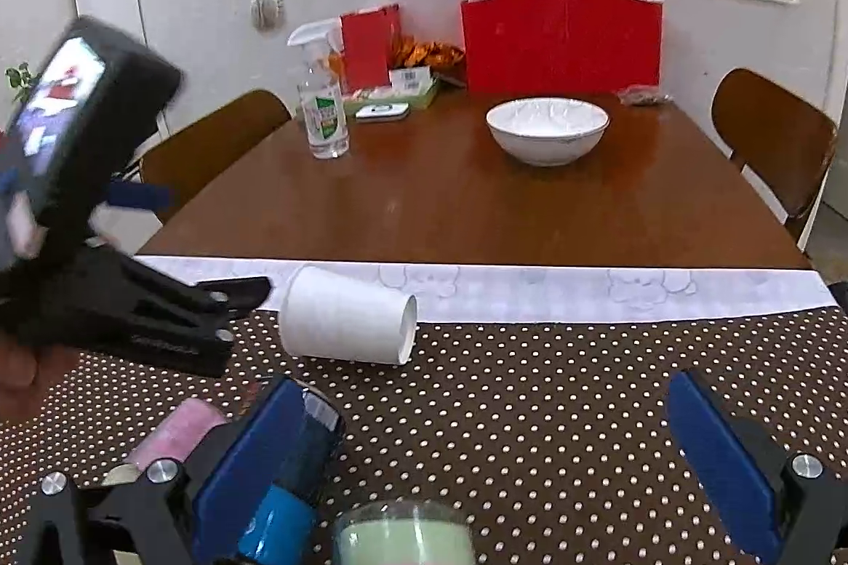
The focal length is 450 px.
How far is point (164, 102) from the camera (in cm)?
11.9
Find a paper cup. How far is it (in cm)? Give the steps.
Position in the image: (349, 316)
Edges: (341, 360), (352, 278)
Size in the image = √((352 − 341)² + (360 − 278)²) = 83 px
Physical size ≈ 6.0 cm
Distance = focal length × physical size ÷ size in the image = 450 × 6.0 ÷ 83 = 32.5 cm
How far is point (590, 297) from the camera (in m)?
0.37
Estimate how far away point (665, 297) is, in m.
0.36
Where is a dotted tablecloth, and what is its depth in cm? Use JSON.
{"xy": [556, 418], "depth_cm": 27.4}
